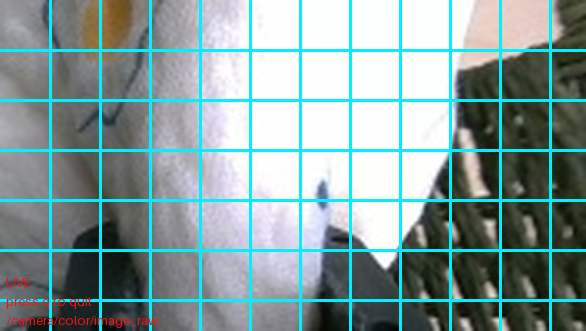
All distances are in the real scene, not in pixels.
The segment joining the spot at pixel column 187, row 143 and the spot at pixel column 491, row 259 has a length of 0.130 m.
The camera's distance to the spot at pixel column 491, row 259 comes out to 0.194 m.
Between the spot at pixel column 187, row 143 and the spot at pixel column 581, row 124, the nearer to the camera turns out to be the spot at pixel column 187, row 143.
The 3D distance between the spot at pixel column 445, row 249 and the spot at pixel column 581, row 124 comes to 0.052 m.
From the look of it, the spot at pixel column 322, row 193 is 0.089 m from the camera.
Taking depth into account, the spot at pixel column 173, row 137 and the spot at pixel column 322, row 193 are 0.019 m apart.
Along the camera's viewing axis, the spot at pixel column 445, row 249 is 0.204 m out.
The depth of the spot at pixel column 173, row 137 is 0.083 m.
